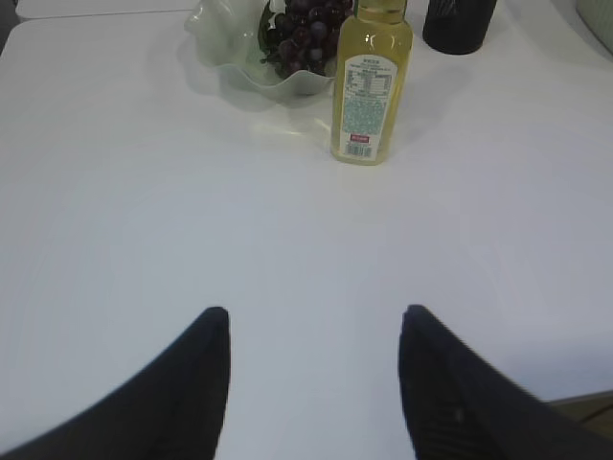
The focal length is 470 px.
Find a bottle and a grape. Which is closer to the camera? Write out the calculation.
Bottle: pixel (375, 42), depth ≈ 36.2 cm
Grape: pixel (318, 28), depth ≈ 47.2 cm
Depths: 36.2 < 47.2
Closer: bottle
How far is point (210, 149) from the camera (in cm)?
48.5
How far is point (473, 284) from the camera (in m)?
0.391
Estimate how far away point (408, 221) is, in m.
0.431
